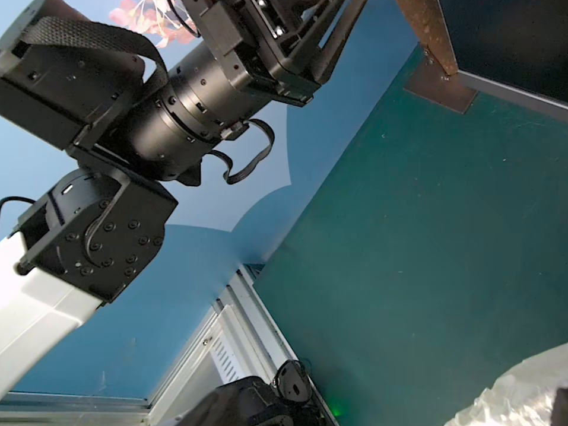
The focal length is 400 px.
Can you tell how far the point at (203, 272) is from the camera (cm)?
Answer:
Approx. 77 cm.
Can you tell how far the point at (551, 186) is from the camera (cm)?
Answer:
Approx. 43 cm.
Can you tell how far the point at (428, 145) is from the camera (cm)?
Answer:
Approx. 59 cm.
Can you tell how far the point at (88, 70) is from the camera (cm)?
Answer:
Approx. 27 cm.
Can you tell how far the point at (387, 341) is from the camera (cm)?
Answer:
Approx. 52 cm.
